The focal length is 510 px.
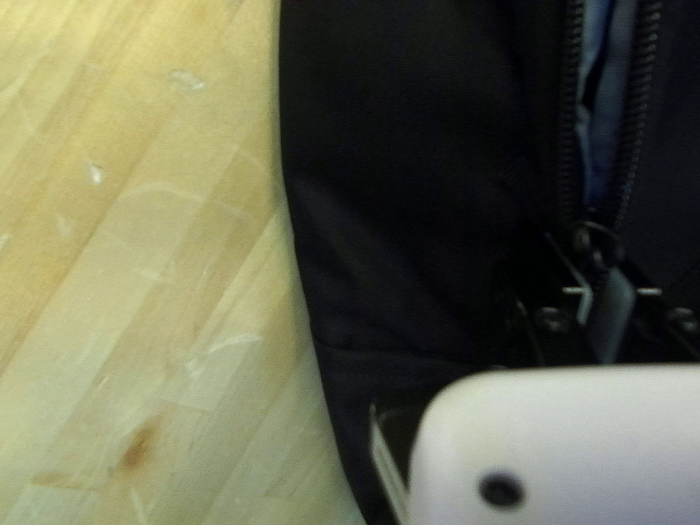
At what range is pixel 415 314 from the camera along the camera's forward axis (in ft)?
0.730

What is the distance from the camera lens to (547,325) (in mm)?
120

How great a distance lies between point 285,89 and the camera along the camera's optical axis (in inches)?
7.59

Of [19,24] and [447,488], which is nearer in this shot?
[447,488]

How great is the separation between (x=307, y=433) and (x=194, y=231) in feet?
0.436

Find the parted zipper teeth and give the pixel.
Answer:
(638,107)

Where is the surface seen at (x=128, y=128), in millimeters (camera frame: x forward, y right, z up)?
(172, -75, 45)

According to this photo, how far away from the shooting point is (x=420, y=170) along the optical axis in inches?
7.83

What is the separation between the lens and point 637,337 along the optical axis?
0.416ft

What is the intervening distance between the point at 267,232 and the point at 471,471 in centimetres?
15.9

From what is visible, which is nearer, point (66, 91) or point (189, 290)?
point (66, 91)

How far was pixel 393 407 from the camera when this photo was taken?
0.110 meters

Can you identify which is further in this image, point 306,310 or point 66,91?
point 306,310

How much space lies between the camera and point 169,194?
0.615 ft

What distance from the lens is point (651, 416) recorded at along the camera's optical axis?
0.079 metres

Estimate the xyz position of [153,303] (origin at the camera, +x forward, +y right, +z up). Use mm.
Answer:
(197, -75, -16)

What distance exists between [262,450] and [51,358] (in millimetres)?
115

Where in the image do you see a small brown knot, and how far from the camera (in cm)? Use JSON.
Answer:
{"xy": [139, 446], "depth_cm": 21.3}
